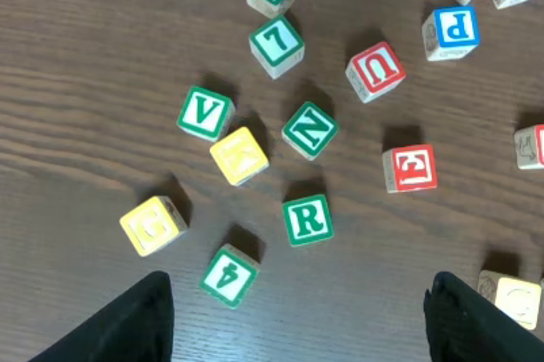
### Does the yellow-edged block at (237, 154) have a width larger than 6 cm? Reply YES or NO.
NO

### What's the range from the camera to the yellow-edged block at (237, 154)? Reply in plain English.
Approximately 30.0 cm.

